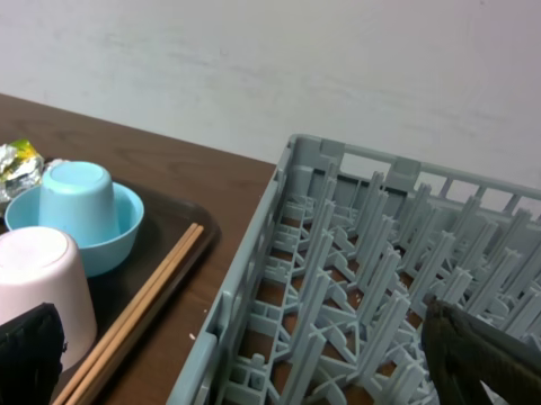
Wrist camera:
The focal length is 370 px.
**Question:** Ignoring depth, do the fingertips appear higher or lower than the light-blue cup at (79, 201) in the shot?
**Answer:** lower

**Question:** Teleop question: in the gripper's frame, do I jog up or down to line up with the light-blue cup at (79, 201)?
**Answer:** down

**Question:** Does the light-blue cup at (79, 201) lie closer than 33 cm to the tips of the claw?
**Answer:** yes

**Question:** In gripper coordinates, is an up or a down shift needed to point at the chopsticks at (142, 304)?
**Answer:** down

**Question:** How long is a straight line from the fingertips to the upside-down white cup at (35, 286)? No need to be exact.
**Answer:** 16 cm

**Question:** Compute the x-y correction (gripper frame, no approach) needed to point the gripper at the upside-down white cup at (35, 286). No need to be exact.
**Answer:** left by 12 cm, down by 6 cm

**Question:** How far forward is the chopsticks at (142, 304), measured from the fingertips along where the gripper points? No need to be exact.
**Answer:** 17 cm

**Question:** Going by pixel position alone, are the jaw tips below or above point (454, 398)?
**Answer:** above

